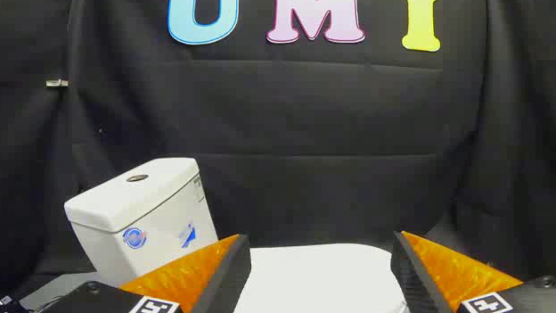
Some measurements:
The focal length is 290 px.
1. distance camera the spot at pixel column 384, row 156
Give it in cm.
106.1
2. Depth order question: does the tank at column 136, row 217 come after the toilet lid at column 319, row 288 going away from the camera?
no
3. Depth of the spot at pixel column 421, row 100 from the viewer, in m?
1.003
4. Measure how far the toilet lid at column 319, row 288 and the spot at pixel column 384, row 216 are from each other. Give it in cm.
70.5
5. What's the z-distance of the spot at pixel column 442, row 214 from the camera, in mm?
1159
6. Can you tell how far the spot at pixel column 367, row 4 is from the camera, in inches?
36.8
